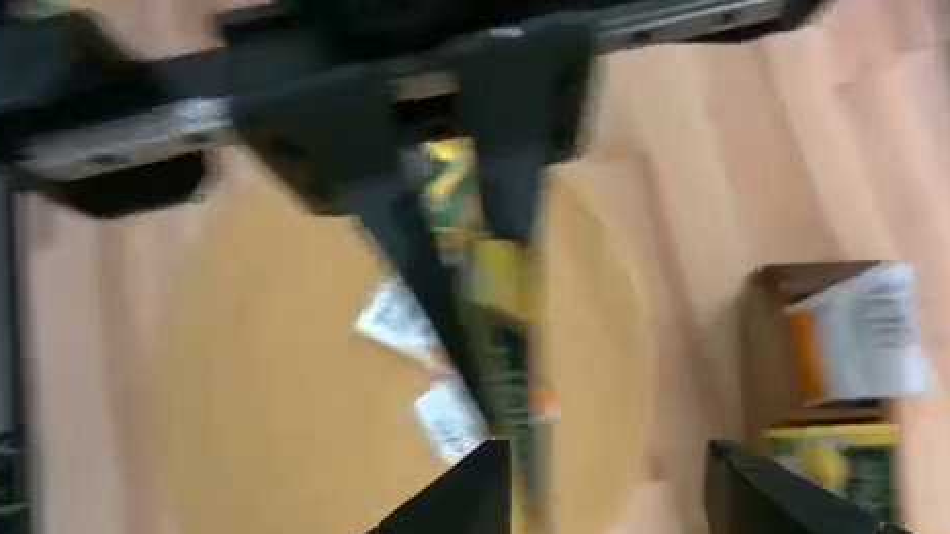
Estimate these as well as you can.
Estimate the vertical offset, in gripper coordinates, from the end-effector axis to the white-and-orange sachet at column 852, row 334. 2.4in down.
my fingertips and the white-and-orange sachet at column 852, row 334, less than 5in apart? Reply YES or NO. NO.
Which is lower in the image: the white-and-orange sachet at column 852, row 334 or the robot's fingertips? The robot's fingertips.
